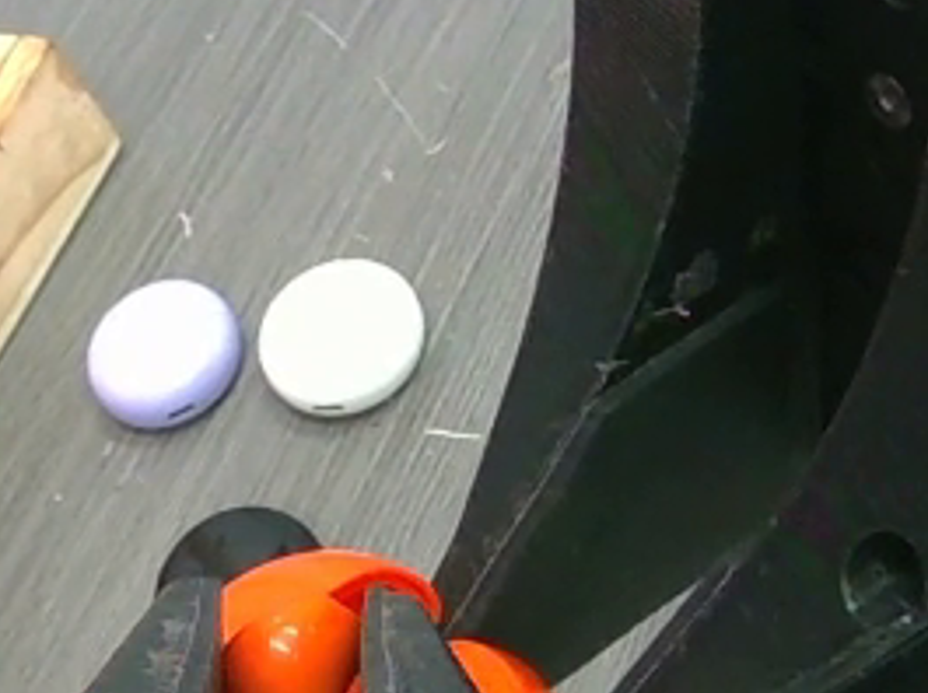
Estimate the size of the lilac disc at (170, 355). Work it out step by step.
True size ≈ 4.7 cm
Opposite edges: (89, 355), (239, 355)
Size in the image = 239 − 89 = 150 px
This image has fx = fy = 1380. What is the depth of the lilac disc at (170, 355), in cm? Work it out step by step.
Distance from the camera = focal length × true size / size in the image = 1380 × 4.7 / 150 = 43.2 cm
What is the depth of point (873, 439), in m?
0.121
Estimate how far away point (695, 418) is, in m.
0.164
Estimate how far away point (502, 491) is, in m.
0.165
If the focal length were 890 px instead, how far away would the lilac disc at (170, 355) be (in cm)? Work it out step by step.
Distance from the camera = focal length × true size / size in the image = 890 × 4.7 / 150 = 27.9 cm
